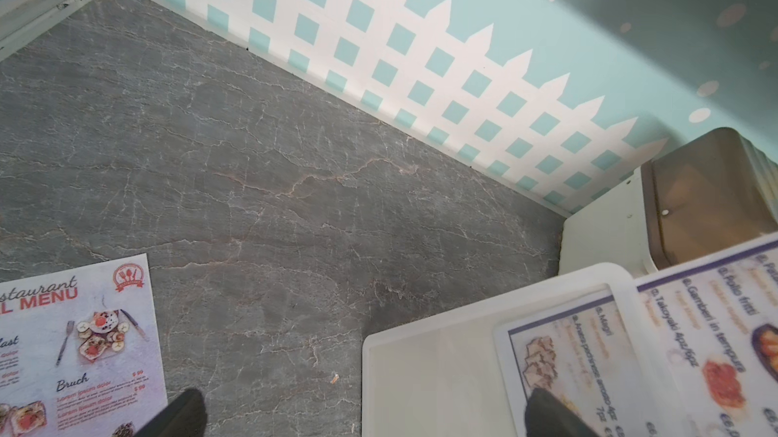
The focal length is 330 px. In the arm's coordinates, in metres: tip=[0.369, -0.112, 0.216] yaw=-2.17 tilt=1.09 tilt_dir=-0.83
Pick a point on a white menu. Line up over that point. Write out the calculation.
White menu: pixel (729, 334)
Where the gripper would land: (254, 433)
Gap right in the picture ≈ 0.159 m
Gap up in the picture ≈ 0.029 m
Picture right, in the arm's axes = (cos(yaw), sin(yaw)) = (cos(-2.17), sin(-2.17)) = (-0.564, -0.826)
Picture up, in the arm's axes = (-sin(yaw), cos(yaw)) = (0.826, -0.564)
Move = gap right × picture right + gap up × picture up = 0.159 × (-0.564, -0.826) + 0.029 × (0.826, -0.564) = (-0.066, -0.148) m
Goal = tip + move = (0.369, -0.112) + (-0.066, -0.148) = (0.303, -0.260) m
Distance to move = √((-0.066)² + (-0.148)²) = 0.162 m
Lined up to begin with (within 0.02 m)? 0.162 ≥ 0.02, so no
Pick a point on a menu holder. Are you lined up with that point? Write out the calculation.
Menu holder: pixel (427, 421)
Where the gripper would land: (254, 433)
Gap right in the picture ≈ 0.108 m
Gap up in the picture ≈ 0.006 m
Picture right, in the arm's axes = (cos(yaw), sin(yaw)) = (cos(-2.17), sin(-2.17)) = (-0.564, -0.826)
Picture up, in the arm's axes = (-sin(yaw), cos(yaw)) = (0.826, -0.564)
Move = gap right × picture right + gap up × picture up = 0.108 × (-0.564, -0.826) + 0.006 × (0.826, -0.564) = (-0.056, -0.093) m
Goal = tip + move = (0.369, -0.112) + (-0.056, -0.093) = (0.313, -0.205) m
Distance to move = √((-0.056)² + (-0.093)²) = 0.109 m
Lined up (within 0.02 m)? 0.109 ≥ 0.02, so no
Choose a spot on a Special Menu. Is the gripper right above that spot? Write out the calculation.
Special Menu: pixel (13, 370)
Where the gripper would land: (254, 433)
Gap right in the picture ≈ -0.162 m
Gap up in the picture ≈ 0.033 m
Picture right, in the arm's axes = (cos(yaw), sin(yaw)) = (cos(-2.17), sin(-2.17)) = (-0.564, -0.826)
Picture up, in the arm's axes = (-sin(yaw), cos(yaw)) = (0.826, -0.564)
Move = gap right × picture right + gap up × picture up = -0.162 × (-0.564, -0.826) + 0.033 × (0.826, -0.564) = (0.119, 0.115) m
Goal = tip + move = (0.369, -0.112) + (0.119, 0.115) = (0.488, 0.003) m
Distance to move = √(0.119² + 0.115²) = 0.165 m
Lined up (within 0.02 m)? 0.165 ≥ 0.02, so no
